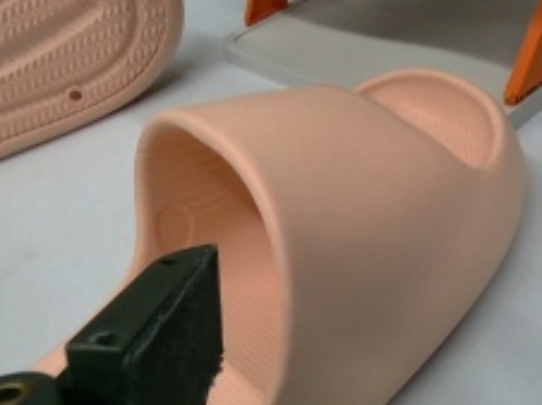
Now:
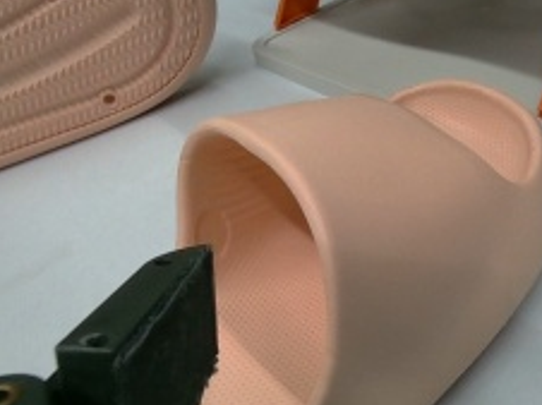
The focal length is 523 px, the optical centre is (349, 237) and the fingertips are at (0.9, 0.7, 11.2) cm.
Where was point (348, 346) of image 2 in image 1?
[305, 334]
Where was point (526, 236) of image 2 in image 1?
[489, 219]
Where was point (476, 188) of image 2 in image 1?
[436, 174]
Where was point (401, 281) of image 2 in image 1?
[359, 268]
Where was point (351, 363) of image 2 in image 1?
[309, 350]
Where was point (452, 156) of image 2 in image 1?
[411, 144]
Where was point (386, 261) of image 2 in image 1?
[342, 248]
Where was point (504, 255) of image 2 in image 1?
[467, 239]
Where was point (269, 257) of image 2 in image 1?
[233, 252]
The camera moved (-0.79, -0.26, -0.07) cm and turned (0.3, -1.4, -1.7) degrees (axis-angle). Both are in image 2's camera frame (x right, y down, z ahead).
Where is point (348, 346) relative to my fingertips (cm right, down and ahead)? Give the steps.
Match in image 1: (305, 334)
Lens distortion: small
Corrected for the turn = (305, 334) rotated by (-0.3, 1.4, 1.7) degrees = (315, 335)
Disparity in x = 315 − 348 = -33 px
Pixels from centre = 315 − 349 = -34 px
Depth = (focal length × move right − pixels from centre × move ahead) / disparity = (523 × (-0.79) − (-34) × (-0.07)) / (-33) = (-413.17 − 2.38) / (-33) = -415.55 / (-33) = 12.6 cm
Right of the camera = (x − centre x) × depth / focal length = (348 − 349) × 12.6 / 523 = 0.0 cm
Down from the camera = (y − centre y) × depth / focal length = (346 − 237) × 12.6 / 523 = 2.6 cm
Offset = (right, down, depth) − fingertips = (0.0, 2.6, 12.6) − (0.9, 0.7, 11.2) = (-0.9, 1.9, 1.4) cm
Is that point where the fingertips would close? no
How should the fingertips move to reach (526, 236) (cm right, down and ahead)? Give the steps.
Match in image 1: (489, 219)
Lens distortion: small
Corrected for the turn = (489, 219) rotated by (-0.3, 1.4, 1.7) degrees = (503, 226)
Disparity in x = 503 − 526 = -23 px
Pixels from centre = 503 − 349 = 154 px
Depth = (focal length × move right − pixels from centre × move ahead) / disparity = (523 × (-0.79) − 154 × (-0.07)) / (-23) = (-413.17 − (-10.78)) / (-23) = -402.39 / (-23) = 17.5 cm
Right of the camera = (x − centre x) × depth / focal length = (526 − 349) × 17.5 / 523 = 5.9 cm
Down from the camera = (y − centre y) × depth / focal length = (236 − 237) × 17.5 / 523 = 0.0 cm
Offset = (right, down, depth) − fingertips = (5.9, 0.0, 17.5) − (0.9, 0.7, 11.2) = (5.0, -0.7, 6.3) cm
Is that point where the fingertips would close? no
